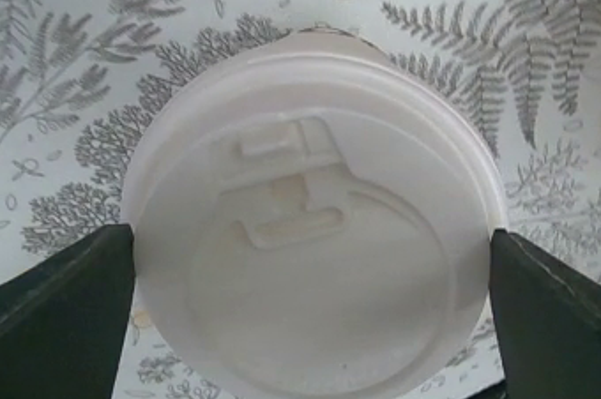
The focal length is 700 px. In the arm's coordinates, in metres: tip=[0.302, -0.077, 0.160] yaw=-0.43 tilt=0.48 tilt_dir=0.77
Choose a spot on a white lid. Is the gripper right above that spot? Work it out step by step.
White lid: at (315, 207)
Spot straight below the gripper: (312, 245)
Error right in the image ≈ 0.000 m
Error up in the image ≈ 0.009 m
Image right, in the arm's axes = (cos(yaw), sin(yaw)) = (cos(-0.43), sin(-0.43)) = (0.909, -0.417)
Image up, in the arm's axes = (-sin(yaw), cos(yaw)) = (0.417, 0.909)
Move = error right * image right + error up * image up = 0.000 * (0.909, -0.417) + 0.009 * (0.417, 0.909) = (0.004, 0.008) m
Target = tip + move = (0.302, -0.077) + (0.004, 0.008) = (0.306, -0.069) m
Distance to move = sqrt(0.004^2 + 0.008^2) = 0.009 m
Lined up (within 0.02 m)? 0.009 < 0.02, so yes
